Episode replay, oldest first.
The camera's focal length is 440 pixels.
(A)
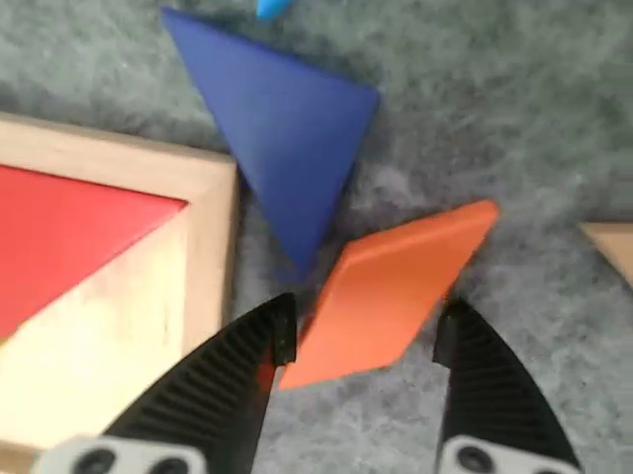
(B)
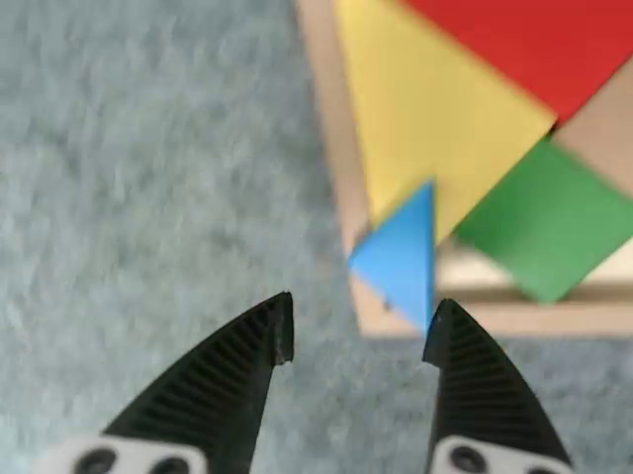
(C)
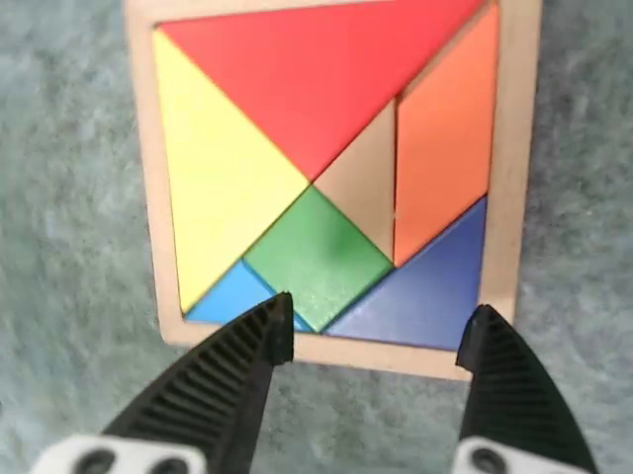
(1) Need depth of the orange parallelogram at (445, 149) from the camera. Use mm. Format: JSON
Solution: {"estimate_mm": 131}
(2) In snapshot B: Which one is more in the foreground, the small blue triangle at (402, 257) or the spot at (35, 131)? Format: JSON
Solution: {"estimate": "small blue triangle at (402, 257)"}
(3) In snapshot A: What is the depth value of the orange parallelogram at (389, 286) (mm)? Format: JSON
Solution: {"estimate_mm": 108}
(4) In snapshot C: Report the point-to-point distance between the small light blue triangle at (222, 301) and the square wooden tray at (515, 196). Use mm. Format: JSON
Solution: {"estimate_mm": 108}
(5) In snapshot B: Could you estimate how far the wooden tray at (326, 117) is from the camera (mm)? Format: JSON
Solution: {"estimate_mm": 132}
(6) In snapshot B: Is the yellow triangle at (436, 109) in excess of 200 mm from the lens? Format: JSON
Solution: {"estimate": false}
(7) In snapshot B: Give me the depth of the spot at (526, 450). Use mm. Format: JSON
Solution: {"estimate_mm": 77}
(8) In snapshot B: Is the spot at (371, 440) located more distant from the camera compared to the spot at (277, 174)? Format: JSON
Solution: {"estimate": true}
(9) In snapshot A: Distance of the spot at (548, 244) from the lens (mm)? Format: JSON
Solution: {"estimate_mm": 109}
